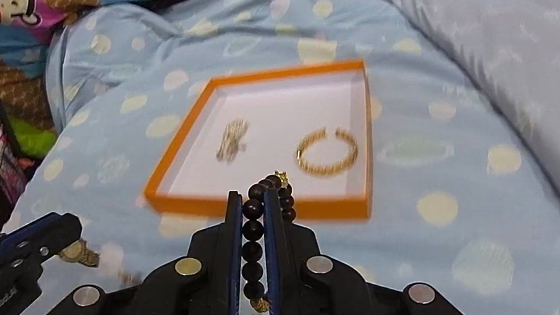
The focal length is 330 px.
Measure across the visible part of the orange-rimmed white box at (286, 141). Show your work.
Real size ≈ 21.5 cm
Edge pixels: (168, 144), (371, 139)
Size in the image = √((371 - 168)² + (144 - 139)²) = 203 px
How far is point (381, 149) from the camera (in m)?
0.296
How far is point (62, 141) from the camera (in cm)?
50.5
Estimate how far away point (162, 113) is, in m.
0.469
